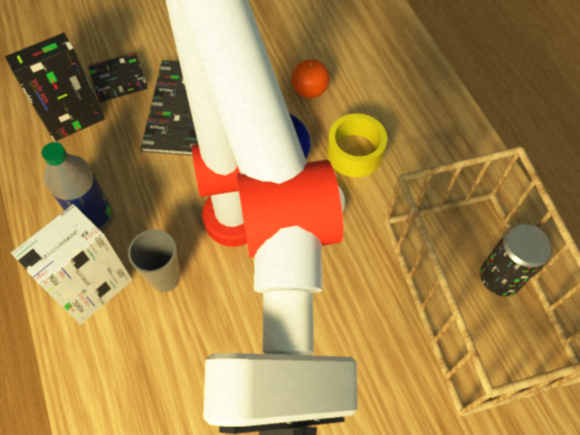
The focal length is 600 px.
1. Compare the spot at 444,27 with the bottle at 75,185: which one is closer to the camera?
The bottle at 75,185
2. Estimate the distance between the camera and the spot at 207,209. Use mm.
933 millimeters
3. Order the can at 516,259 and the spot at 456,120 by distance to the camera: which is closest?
The can at 516,259
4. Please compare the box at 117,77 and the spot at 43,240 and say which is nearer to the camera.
The spot at 43,240
